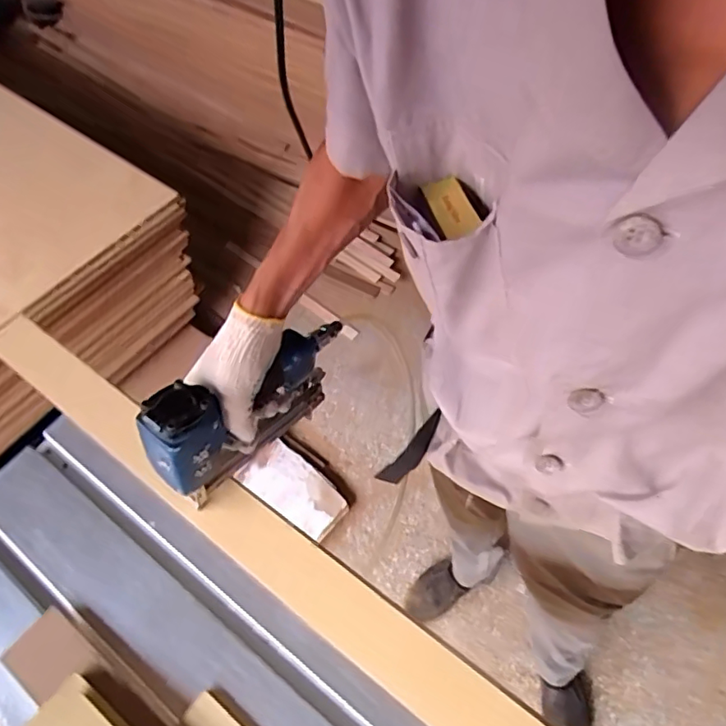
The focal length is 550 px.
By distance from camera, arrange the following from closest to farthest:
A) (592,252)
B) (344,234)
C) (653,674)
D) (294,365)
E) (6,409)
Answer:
(592,252), (344,234), (294,365), (653,674), (6,409)

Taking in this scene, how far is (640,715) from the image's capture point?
3.912 ft

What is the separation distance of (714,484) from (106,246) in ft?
4.706

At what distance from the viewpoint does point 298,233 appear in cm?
50.8

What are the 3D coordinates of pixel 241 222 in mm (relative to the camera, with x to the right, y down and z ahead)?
(-453, -526, 2069)

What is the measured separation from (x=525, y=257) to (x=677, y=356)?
85 millimetres

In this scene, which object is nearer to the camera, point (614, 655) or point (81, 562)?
point (81, 562)

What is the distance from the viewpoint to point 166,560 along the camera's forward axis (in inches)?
24.57

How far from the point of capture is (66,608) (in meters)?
0.580

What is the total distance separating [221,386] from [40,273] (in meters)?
1.103

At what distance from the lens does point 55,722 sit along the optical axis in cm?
49.8

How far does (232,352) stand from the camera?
1.697ft

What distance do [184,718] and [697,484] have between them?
1.612ft

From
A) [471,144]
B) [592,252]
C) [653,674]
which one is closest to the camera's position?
[592,252]

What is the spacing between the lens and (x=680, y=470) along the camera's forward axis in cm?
37.1

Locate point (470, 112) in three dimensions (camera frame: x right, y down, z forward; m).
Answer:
(0.056, -0.131, 0.291)

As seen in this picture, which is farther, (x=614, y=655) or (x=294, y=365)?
(x=614, y=655)

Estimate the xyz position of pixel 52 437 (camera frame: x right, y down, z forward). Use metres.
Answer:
(-0.398, 0.095, 0.705)

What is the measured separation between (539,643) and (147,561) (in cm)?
90.0

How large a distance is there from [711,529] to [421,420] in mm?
1271

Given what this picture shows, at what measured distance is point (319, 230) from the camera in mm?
514

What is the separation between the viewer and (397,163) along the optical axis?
12.74 inches

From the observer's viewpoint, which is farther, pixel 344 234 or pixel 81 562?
pixel 81 562
